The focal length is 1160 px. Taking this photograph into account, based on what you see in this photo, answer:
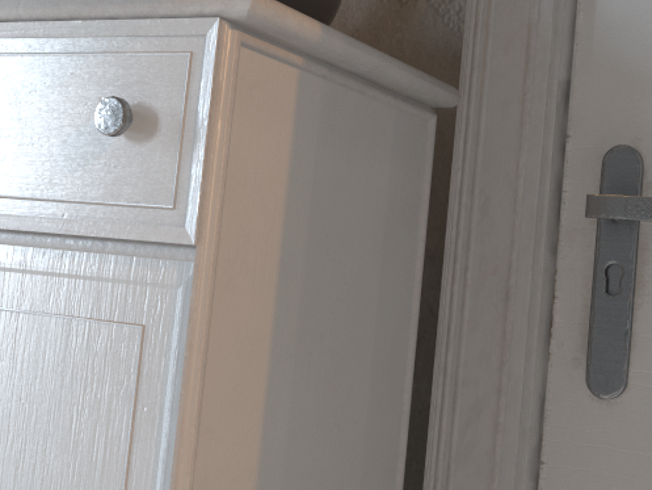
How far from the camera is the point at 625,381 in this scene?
103 centimetres

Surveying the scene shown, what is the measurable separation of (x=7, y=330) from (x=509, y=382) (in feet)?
1.45

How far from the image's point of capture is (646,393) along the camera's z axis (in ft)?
3.36

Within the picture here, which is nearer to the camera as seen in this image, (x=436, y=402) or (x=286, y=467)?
(x=286, y=467)

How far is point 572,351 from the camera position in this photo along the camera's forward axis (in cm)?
106

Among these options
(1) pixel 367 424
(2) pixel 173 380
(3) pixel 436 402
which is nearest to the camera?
(2) pixel 173 380

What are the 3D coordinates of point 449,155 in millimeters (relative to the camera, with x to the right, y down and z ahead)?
(124, -90, 1162)

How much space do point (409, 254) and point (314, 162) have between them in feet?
0.63

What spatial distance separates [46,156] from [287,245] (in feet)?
0.61

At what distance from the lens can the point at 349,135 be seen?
0.95 metres

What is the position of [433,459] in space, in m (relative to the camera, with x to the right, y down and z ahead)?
(0.10, 0.20, 1.08)

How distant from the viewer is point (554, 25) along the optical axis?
107 centimetres

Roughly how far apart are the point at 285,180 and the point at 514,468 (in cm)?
37

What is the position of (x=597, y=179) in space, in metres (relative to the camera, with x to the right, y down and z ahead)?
(0.25, -0.06, 1.06)

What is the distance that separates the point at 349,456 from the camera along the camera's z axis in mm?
984

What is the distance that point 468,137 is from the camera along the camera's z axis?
109 centimetres

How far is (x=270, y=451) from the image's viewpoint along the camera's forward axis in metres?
0.88

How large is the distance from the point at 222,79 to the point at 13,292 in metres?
0.23

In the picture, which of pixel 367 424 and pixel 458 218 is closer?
pixel 367 424

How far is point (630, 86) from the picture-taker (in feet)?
3.45

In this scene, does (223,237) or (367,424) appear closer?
(223,237)

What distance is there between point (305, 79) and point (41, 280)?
0.80 ft

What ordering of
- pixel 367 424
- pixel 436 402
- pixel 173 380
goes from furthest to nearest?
pixel 436 402
pixel 367 424
pixel 173 380
